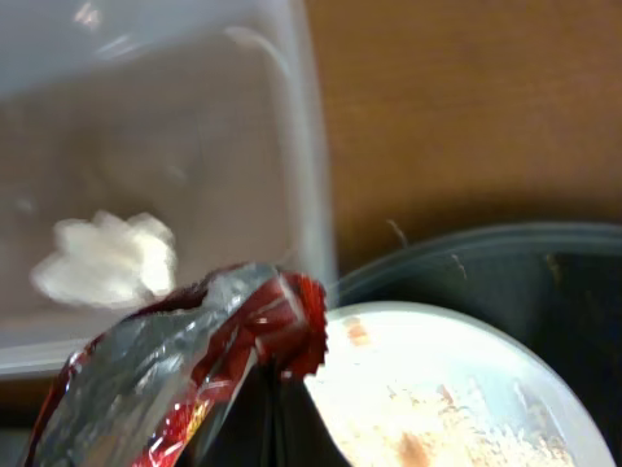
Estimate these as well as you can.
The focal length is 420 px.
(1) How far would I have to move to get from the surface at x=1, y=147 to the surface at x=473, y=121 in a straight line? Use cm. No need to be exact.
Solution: Roughly 32 centimeters.
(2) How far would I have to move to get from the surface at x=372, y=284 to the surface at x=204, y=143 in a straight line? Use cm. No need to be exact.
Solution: Roughly 13 centimeters.
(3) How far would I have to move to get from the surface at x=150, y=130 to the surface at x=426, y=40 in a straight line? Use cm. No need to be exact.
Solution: Roughly 17 centimeters.
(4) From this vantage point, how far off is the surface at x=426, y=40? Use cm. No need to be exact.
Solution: It's 23 centimeters away.
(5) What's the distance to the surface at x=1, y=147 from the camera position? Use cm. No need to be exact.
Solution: It's 29 centimeters away.
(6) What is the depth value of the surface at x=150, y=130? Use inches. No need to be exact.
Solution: I'd estimate 10 inches.
